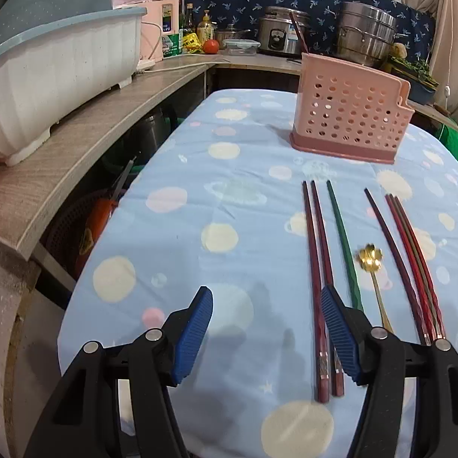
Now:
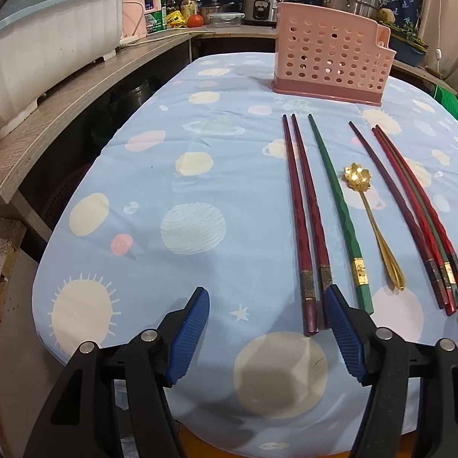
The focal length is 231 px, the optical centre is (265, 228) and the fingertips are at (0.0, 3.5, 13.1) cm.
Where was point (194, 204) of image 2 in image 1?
[222, 284]
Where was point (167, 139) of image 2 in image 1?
[190, 201]
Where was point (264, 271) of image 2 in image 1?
[286, 353]
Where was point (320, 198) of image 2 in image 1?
[336, 280]
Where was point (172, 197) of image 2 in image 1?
[200, 274]
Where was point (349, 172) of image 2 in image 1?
[363, 255]
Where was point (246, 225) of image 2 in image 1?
[271, 309]
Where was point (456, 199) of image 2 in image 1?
[456, 267]
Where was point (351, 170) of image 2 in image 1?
[366, 253]
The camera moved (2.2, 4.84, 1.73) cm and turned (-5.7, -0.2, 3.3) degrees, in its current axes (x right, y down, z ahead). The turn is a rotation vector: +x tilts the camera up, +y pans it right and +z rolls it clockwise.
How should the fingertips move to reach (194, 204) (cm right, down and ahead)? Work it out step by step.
Same point in image 1: (222, 284)
Lens distortion: too large to triangulate
Estimated depth ≈ 16.9 cm
Right of the camera ≈ -5.4 cm
Down from the camera ≈ -1.8 cm
From the fingertips = (right, down, depth) − fingertips = (-5.4, -1.8, 16.9) − (0.0, 3.5, 13.1) = (-5.4, -5.3, 3.8) cm
Between the fingers? no
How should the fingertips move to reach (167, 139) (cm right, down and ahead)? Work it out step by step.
Same point in image 1: (190, 201)
Lens distortion: too large to triangulate
Estimated depth ≈ 21.8 cm
Right of the camera ≈ -10.5 cm
Down from the camera ≈ -9.5 cm
From the fingertips = (right, down, depth) − fingertips = (-10.5, -9.5, 21.8) − (0.0, 3.5, 13.1) = (-10.5, -13.0, 8.7) cm
Between the fingers? no
